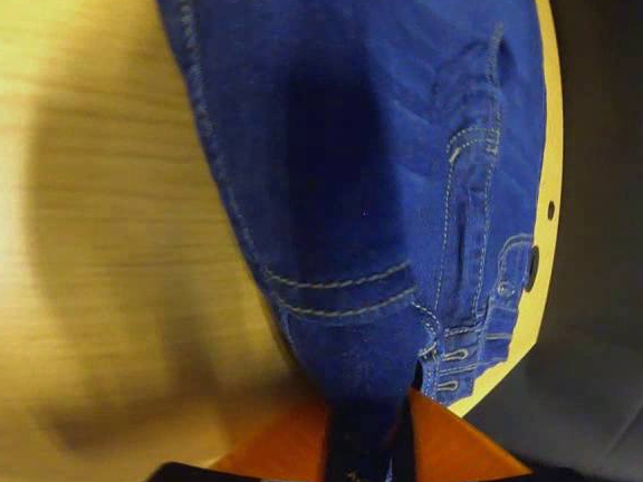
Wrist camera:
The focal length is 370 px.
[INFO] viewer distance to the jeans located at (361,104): 9.8 centimetres
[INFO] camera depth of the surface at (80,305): 7.7 centimetres
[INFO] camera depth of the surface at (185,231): 9.5 centimetres
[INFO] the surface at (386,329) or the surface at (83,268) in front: The surface at (83,268)
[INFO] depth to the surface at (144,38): 7.3 centimetres
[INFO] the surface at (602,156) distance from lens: 34.2 centimetres
